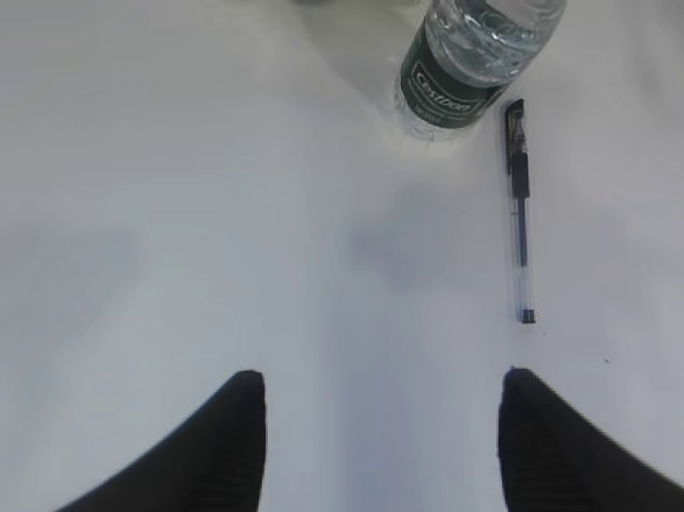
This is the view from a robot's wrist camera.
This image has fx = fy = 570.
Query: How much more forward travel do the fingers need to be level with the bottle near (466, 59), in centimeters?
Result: approximately 20.3 centimeters
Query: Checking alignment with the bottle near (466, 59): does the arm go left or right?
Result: right
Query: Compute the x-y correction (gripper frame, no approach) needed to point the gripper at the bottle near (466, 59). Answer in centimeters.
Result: 4.3 centimeters right, 6.3 centimeters up
